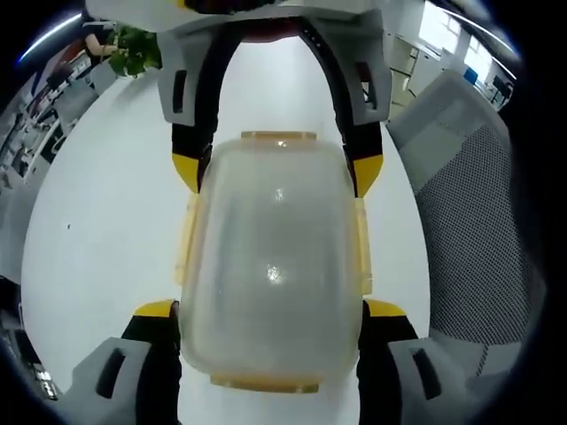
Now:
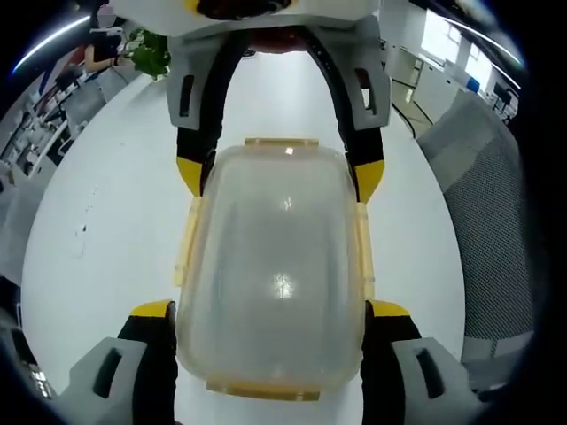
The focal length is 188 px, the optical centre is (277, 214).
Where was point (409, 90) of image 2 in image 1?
[405, 79]
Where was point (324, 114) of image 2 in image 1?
[279, 105]
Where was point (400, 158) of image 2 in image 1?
hidden
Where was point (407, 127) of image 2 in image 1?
hidden
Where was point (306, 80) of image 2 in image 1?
[272, 70]
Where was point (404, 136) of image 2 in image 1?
hidden
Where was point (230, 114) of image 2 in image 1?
hidden
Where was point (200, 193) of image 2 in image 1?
moved
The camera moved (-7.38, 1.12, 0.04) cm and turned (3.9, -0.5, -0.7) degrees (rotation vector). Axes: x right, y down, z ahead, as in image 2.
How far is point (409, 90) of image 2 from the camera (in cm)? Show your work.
Match in image 1: (405, 79)
Lens distortion: too large to triangulate
Estimated depth ≈ 205.3 cm
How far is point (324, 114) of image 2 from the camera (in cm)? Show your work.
Match in image 1: (279, 105)
Lens distortion: too large to triangulate
Estimated depth ≈ 28.2 cm
